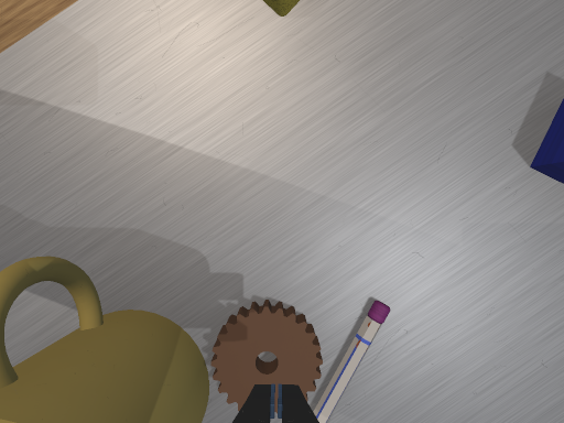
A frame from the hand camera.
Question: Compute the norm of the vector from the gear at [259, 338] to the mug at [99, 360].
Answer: 7.4 centimetres

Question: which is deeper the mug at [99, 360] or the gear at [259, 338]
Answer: the gear

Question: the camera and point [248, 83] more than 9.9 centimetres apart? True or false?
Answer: true

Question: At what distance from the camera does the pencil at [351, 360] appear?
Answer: 19.2 centimetres

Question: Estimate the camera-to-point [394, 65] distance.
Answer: 19.9 centimetres

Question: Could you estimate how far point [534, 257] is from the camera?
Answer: 20.1 centimetres

